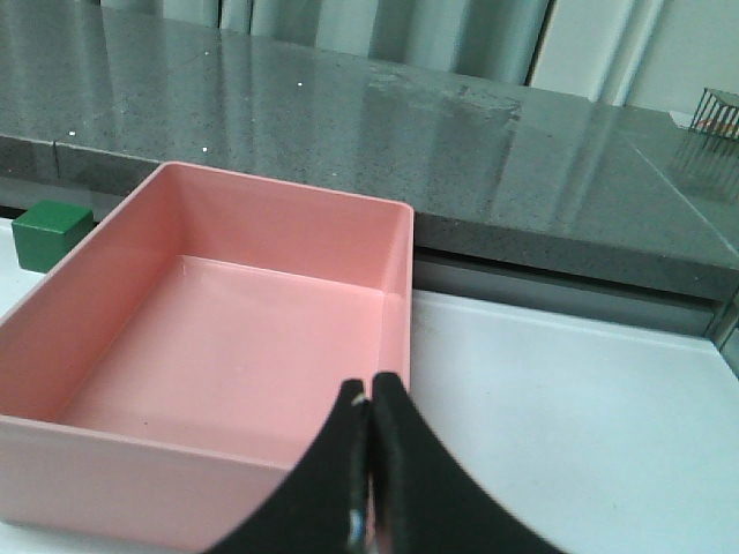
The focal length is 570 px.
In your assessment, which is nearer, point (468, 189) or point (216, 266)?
point (216, 266)

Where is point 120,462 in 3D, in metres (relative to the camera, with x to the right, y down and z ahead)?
(-0.120, 0.097, 0.282)

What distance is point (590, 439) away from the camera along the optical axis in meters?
0.465

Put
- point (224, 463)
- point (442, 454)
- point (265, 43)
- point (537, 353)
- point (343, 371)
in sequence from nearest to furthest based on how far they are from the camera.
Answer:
point (442, 454) → point (224, 463) → point (343, 371) → point (537, 353) → point (265, 43)

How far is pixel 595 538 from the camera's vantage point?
38.7 centimetres

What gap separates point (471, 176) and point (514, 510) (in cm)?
37.7

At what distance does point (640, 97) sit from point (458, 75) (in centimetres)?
34.9

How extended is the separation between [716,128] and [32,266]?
3.513ft

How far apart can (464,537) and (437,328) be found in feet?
1.628

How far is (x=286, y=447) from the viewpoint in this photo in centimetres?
40.2

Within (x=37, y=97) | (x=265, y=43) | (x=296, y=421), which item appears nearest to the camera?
(x=296, y=421)

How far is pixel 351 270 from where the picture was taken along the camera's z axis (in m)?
0.579

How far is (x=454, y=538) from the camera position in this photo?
62 mm

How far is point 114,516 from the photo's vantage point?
1.024 feet

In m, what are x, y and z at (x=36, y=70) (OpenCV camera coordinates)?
(-0.401, -0.235, 0.699)

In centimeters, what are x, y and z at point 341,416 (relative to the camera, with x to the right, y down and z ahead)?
(-0.4, 2.5, 9.4)

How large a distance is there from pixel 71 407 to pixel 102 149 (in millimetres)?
260

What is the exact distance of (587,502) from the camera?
0.412 meters

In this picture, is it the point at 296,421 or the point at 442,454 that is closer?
the point at 442,454

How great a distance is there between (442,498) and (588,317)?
58.9 centimetres

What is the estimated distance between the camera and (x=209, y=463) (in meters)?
0.275

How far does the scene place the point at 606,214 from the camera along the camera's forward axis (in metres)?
0.624

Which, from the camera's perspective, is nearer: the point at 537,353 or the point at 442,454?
the point at 442,454
